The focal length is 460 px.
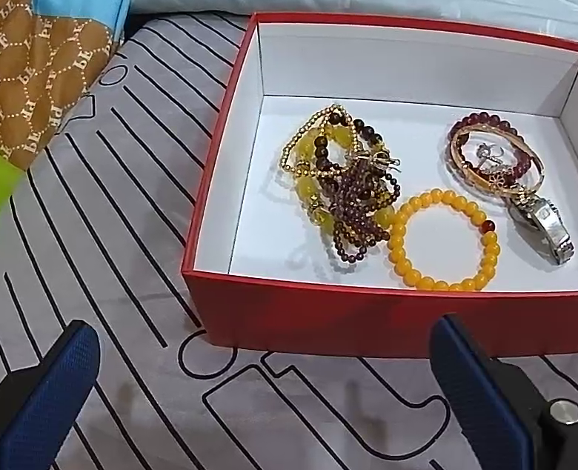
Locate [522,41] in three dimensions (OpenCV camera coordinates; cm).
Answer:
(15.2, -12.0, 24.6)

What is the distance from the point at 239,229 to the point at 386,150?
0.10 meters

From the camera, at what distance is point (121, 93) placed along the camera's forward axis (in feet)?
1.01

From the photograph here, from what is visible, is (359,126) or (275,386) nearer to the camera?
(275,386)

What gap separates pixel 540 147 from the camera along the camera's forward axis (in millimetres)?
271

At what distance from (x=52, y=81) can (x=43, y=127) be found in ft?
0.12

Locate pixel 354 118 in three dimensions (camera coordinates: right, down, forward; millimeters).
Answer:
(43, -74, 286)

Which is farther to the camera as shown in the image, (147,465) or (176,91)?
(176,91)

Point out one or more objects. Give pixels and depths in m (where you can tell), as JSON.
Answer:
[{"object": "yellow bead bracelet", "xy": [442, 236]}, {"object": "silver watch", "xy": [542, 227], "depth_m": 0.220}, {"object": "red box", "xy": [384, 314], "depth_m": 0.156}]

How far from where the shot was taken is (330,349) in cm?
19.1

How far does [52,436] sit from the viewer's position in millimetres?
78

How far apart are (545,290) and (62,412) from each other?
22.2 cm

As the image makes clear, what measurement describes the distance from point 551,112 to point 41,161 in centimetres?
36.0

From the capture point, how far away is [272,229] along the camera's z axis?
23.8 centimetres

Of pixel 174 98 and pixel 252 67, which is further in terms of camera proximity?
pixel 174 98

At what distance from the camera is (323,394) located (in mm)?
188

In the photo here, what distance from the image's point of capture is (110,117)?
290 mm

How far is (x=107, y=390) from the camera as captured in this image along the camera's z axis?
186mm
